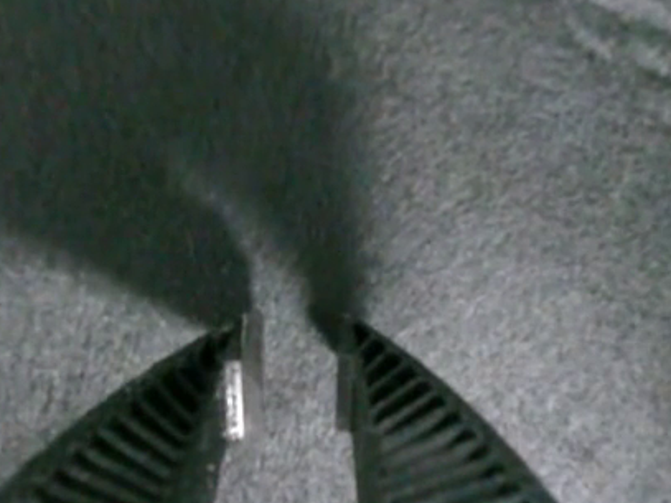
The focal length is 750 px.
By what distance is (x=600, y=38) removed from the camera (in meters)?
0.113

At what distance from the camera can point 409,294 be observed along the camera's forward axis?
12.5cm

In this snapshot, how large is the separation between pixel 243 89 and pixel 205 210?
0.065 ft

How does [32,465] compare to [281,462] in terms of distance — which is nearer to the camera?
[32,465]

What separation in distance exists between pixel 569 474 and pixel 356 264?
57 mm

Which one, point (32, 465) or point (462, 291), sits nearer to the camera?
point (32, 465)

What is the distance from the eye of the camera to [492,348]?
130 mm

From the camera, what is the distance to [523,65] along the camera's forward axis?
0.373 ft

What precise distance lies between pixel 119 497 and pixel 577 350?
81 mm

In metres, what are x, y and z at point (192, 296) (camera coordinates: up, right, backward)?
(-0.007, -0.024, -0.123)

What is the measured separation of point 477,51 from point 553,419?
0.066 meters

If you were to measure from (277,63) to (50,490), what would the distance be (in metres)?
0.066

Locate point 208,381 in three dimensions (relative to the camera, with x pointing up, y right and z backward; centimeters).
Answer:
(-1.9, -1.9, -10.9)

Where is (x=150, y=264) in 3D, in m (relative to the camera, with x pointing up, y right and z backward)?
(-0.002, -0.030, -0.121)

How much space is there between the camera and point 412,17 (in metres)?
0.110

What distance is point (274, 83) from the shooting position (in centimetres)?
11.2

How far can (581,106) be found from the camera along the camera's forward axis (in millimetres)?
116

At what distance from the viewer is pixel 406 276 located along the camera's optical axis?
0.124 metres

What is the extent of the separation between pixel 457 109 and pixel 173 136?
0.143 feet

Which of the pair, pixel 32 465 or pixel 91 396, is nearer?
pixel 32 465

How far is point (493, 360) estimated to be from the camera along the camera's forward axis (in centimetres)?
13.0
